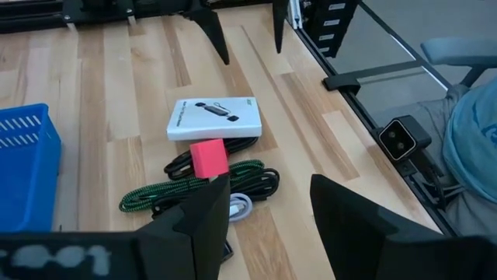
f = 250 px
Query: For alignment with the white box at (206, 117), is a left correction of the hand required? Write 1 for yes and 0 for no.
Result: 1
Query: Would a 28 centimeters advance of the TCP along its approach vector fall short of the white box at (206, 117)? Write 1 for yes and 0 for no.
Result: 0
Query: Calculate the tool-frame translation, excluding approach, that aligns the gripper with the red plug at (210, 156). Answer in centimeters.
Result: 5.5 centimeters to the left; 5.3 centimeters down
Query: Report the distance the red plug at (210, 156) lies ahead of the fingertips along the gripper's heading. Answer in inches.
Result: Roughly 6.2 inches
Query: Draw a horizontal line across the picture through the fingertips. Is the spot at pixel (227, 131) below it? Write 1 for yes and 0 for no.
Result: 0
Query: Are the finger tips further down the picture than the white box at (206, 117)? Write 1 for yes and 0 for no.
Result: 1
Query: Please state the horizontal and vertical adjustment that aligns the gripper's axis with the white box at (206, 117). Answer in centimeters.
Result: 6.8 centimeters to the left; 2.6 centimeters down
